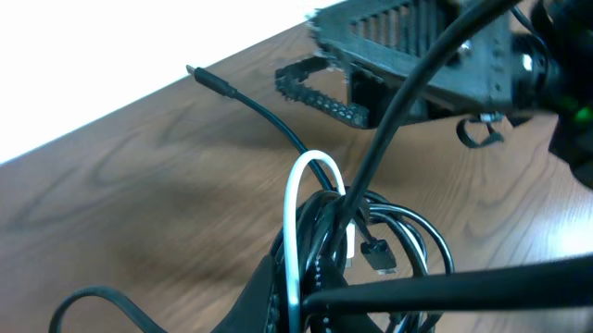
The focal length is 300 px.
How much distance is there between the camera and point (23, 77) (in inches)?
14.27

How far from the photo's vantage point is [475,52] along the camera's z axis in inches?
5.40

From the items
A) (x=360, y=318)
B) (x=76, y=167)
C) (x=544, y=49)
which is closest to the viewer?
(x=360, y=318)

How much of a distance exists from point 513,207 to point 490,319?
0.21 m

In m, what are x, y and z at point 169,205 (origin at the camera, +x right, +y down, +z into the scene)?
(-0.175, 0.053, 0.405)

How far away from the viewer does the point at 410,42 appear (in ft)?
0.44

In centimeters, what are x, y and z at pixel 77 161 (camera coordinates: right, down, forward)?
(-31.4, -0.8, 42.2)

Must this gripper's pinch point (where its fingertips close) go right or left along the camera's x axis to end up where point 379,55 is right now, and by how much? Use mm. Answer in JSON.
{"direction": "right", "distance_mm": 36}

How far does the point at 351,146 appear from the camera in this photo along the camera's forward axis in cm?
52.3

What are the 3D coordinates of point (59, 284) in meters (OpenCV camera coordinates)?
(-0.264, 0.130, 0.329)

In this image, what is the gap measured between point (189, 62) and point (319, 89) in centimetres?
24.9

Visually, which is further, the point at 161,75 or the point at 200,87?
the point at 200,87

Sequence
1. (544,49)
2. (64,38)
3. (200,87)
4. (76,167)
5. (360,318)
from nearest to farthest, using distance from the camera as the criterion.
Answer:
1. (360,318)
2. (544,49)
3. (64,38)
4. (76,167)
5. (200,87)

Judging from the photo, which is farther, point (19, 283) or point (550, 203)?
point (550, 203)

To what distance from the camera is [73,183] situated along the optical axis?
0.40 metres

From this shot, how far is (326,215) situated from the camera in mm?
111

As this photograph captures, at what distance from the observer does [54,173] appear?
405mm

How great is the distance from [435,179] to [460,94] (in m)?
0.41

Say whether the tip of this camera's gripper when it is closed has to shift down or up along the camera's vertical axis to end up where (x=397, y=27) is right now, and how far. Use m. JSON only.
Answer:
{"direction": "up", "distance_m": 0.096}

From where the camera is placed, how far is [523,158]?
580mm

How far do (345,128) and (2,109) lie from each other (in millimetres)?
484

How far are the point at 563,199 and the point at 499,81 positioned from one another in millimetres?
545

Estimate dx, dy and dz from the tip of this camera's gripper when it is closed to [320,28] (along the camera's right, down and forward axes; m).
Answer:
(0.010, -0.093, 0.032)

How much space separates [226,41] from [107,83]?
0.766 ft

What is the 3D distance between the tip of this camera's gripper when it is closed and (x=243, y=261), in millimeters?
302

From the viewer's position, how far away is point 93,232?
0.37 metres

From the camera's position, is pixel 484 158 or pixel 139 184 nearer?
pixel 139 184
